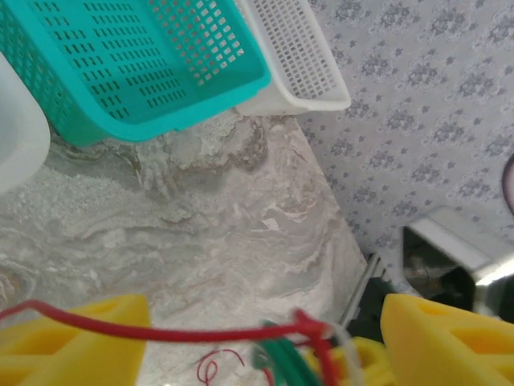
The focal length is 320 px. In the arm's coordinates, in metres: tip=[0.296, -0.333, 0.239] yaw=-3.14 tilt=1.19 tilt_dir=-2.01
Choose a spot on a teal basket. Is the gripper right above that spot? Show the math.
Teal basket: pixel (129, 70)
Spot straight below the gripper: (40, 354)
Error right in the picture ≈ -0.011 m (measured parallel to the ground, though from here the point appears right of the landing spot)
Error up in the picture ≈ 0.289 m
Picture right, in the arm's axes = (cos(yaw), sin(yaw)) = (cos(-3.14), sin(-3.14)) = (-1.000, -0.002)
Picture up, in the arm's axes = (-sin(yaw), cos(yaw)) = (0.002, -1.000)
Move = error right * picture right + error up * picture up = -0.011 * (-1.000, -0.002) + 0.289 * (0.002, -1.000) = (0.012, -0.289) m
Goal = tip + move = (0.296, -0.333) + (0.012, -0.289) = (0.308, -0.622) m
Distance to move = sqrt(0.012^2 + (-0.289)^2) = 0.289 m
Lined up (within 0.02 m)? 0.289 >= 0.02, so no
